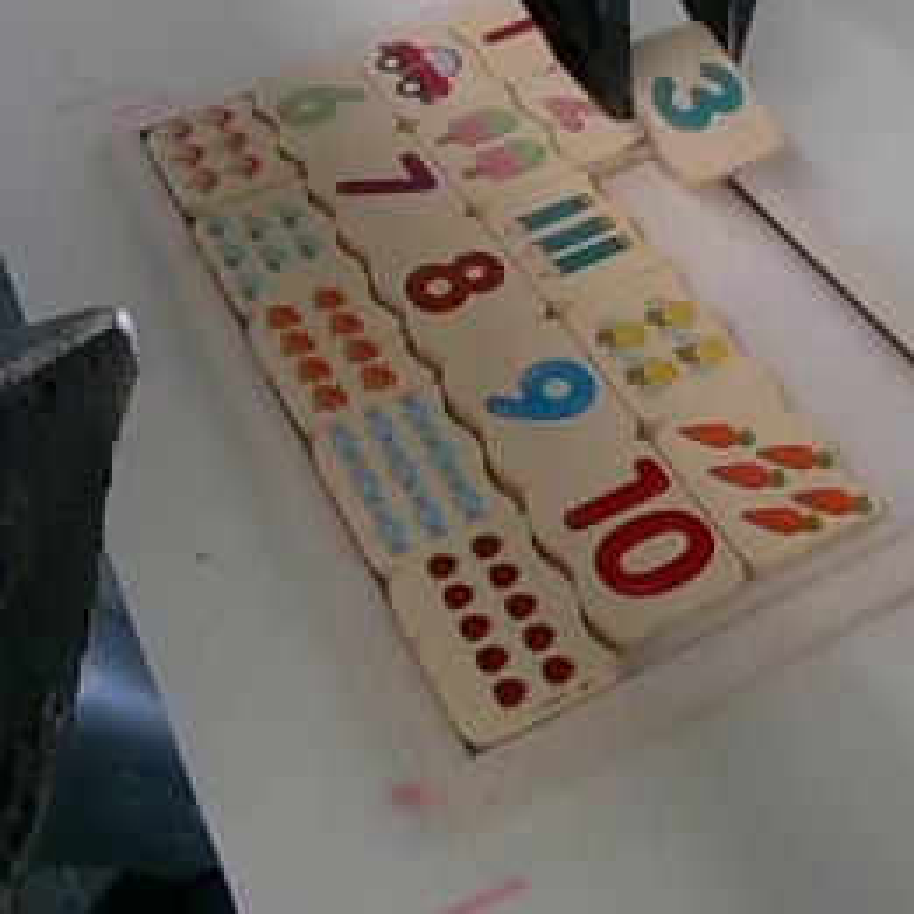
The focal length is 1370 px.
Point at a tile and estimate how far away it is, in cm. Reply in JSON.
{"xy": [513, 656], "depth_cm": 22.5}
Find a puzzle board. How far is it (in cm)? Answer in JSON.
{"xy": [775, 464], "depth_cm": 24.8}
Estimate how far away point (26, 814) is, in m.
0.078
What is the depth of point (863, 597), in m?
0.230
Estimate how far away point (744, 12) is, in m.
0.313
